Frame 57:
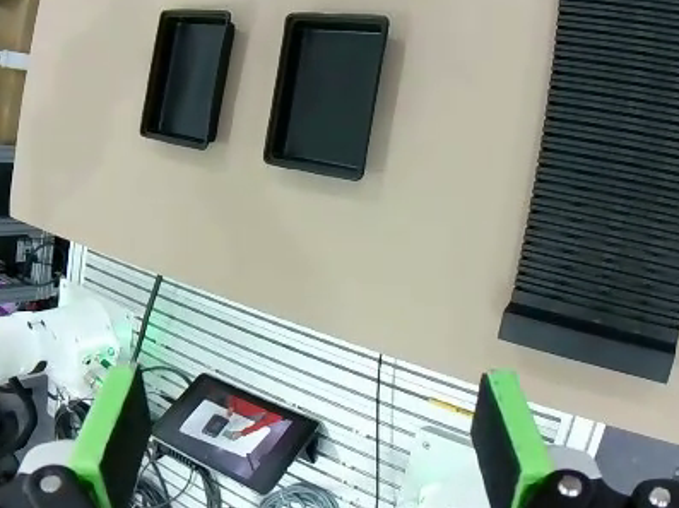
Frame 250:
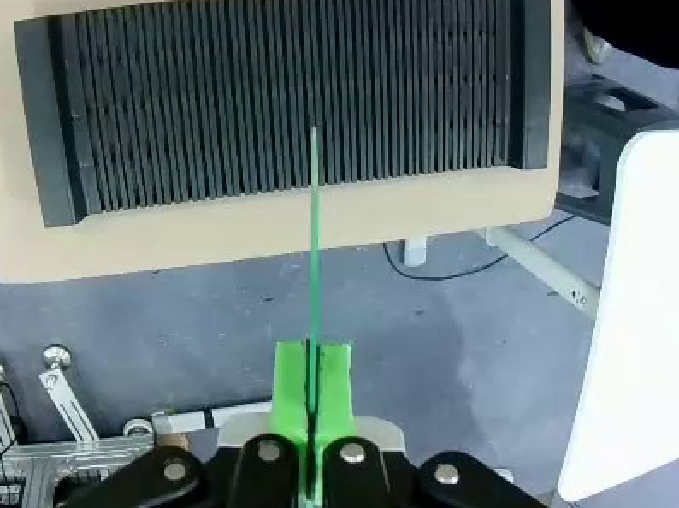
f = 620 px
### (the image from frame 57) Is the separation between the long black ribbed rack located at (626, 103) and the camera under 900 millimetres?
Yes

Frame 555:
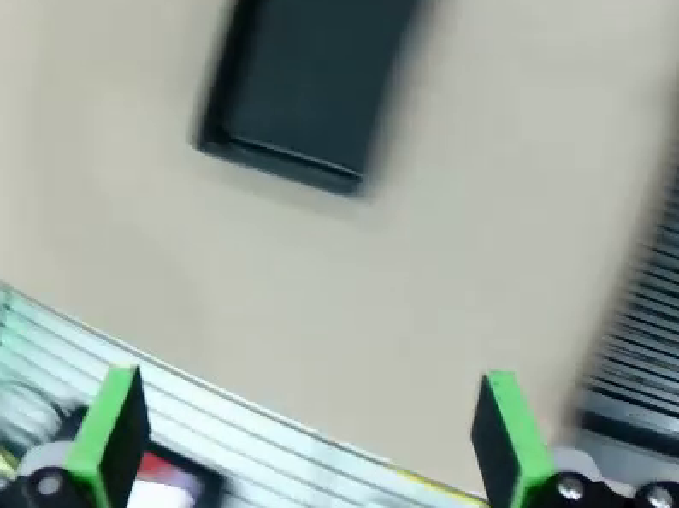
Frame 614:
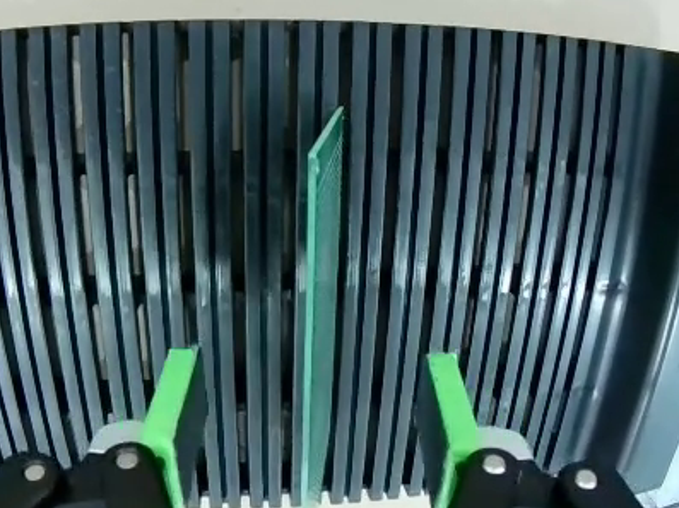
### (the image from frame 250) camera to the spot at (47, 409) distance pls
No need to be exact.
1549 millimetres

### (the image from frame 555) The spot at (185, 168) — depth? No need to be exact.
474 millimetres

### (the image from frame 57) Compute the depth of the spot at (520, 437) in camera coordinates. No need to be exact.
113 millimetres

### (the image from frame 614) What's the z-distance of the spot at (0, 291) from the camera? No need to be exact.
181 millimetres

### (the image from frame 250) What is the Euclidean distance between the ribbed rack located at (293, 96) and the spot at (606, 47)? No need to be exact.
1358 millimetres

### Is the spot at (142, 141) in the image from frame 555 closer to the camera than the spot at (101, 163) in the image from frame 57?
Yes

